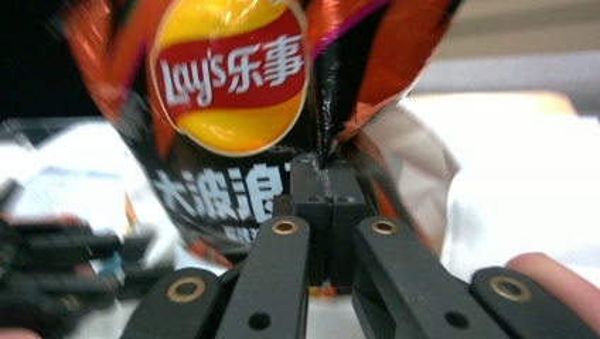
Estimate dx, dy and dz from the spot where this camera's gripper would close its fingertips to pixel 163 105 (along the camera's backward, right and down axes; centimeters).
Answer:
(-3.6, -7.4, -3.7)

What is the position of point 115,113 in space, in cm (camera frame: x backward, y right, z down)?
(-16.2, -9.7, -2.9)

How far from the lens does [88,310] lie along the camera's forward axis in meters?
0.163

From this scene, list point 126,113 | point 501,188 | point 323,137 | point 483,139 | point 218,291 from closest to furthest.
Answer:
point 218,291 → point 323,137 → point 126,113 → point 501,188 → point 483,139

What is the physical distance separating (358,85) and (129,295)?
7.11 inches

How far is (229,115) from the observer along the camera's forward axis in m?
0.142

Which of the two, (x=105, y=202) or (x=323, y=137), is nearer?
(x=323, y=137)

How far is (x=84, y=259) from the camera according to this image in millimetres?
207

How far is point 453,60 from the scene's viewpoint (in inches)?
52.71

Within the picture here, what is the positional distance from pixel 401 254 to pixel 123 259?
21.7cm

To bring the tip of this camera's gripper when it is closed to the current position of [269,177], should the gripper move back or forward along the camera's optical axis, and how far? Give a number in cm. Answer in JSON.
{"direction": "forward", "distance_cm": 3.4}

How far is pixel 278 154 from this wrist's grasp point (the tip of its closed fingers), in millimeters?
32

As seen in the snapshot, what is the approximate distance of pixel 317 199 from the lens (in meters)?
0.085

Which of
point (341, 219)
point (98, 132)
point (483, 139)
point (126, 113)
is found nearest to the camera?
point (341, 219)

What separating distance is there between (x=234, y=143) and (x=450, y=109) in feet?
1.183

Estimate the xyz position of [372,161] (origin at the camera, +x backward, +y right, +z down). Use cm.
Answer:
(-13.8, 3.3, -0.3)

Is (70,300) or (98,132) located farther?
(98,132)

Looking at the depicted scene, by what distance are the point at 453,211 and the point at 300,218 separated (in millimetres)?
212

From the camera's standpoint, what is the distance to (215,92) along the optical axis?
138 mm

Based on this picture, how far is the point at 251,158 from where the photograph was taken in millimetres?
142

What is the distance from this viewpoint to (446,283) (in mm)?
56

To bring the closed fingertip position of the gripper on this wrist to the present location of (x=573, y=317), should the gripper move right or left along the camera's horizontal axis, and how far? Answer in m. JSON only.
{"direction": "right", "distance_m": 0.037}

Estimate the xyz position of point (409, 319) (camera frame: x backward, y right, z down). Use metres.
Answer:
(-0.051, 0.018, 0.025)

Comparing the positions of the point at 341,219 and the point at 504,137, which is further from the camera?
the point at 504,137

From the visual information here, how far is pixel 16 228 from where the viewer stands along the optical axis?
19.5 centimetres

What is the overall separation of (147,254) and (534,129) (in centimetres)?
38.0

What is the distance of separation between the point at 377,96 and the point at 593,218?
0.747 ft
